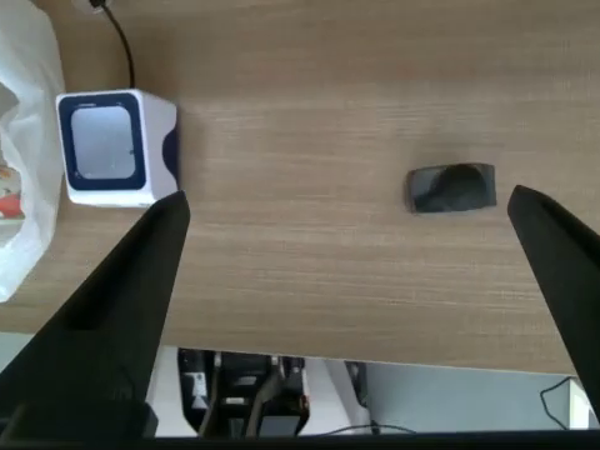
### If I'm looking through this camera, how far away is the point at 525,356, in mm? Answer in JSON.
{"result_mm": 385}

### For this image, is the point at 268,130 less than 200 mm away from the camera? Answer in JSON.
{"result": false}

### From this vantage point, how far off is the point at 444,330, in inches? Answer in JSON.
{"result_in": 16}

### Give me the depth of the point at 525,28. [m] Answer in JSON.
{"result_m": 0.37}

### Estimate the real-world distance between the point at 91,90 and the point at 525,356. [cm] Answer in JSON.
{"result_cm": 53}

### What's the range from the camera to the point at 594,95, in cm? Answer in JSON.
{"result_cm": 36}

